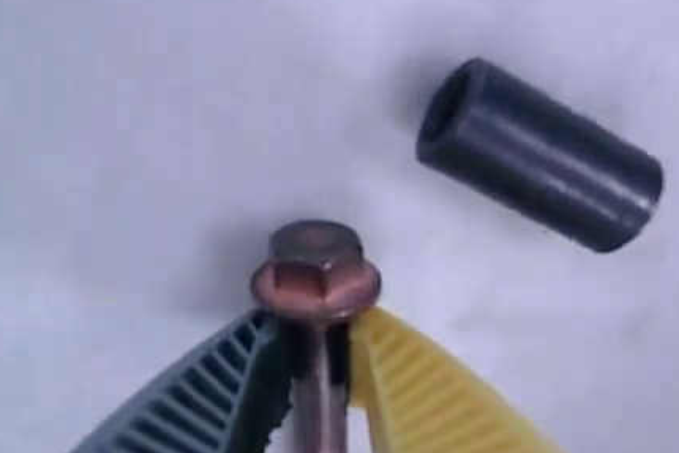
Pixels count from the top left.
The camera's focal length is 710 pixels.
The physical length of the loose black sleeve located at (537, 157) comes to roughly 4 cm.
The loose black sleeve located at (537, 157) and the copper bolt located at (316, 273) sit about 4 cm from each other.
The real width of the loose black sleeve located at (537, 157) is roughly 2 cm.
